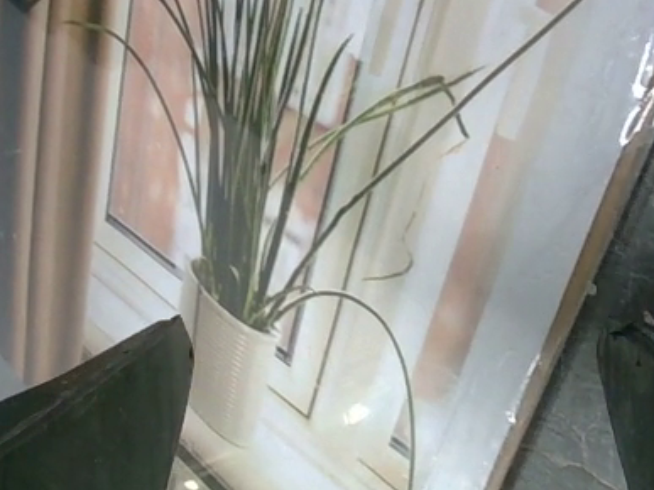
**Can you tell me which is farther away, the point at (x=48, y=291) or the point at (x=468, y=14)? Tell me briefly.**
The point at (x=48, y=291) is deeper.

**How far into the scene is the point at (x=470, y=465), counting from the camera? Tell me briefly.**
Depth: 177 mm.

**In terms of depth, which comes first from the camera: the point at (x=190, y=318) or the point at (x=523, y=360)? Tell me briefly.**
I'd say the point at (x=523, y=360).

**Tell me the distance from the viewpoint to the point at (x=352, y=369). Tell me briefly.**
198 mm or so.

**depth from camera for the point at (x=357, y=274)
Tell me briefly.**
191 mm from the camera.

